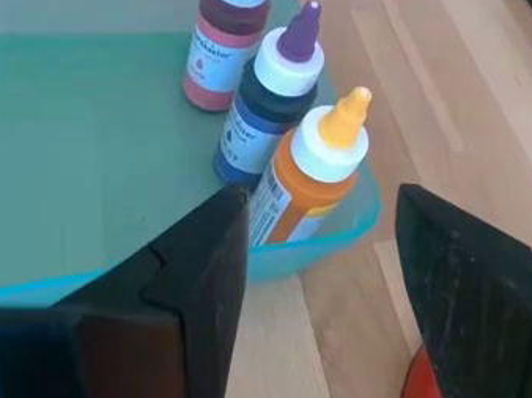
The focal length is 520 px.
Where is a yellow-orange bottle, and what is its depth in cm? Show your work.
Position in the image: (310, 176)
Edge pixels: (277, 150), (350, 188)
Apparent span = √((350 − 277)² + (188 − 150)²) = 82 px
True span ≈ 3.3 cm
Depth = focal length × true span / apparent span = 520 × 3.3 / 82 = 20.9 cm
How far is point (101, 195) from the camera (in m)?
0.257
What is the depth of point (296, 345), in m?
0.243
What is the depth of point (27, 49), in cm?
29.4
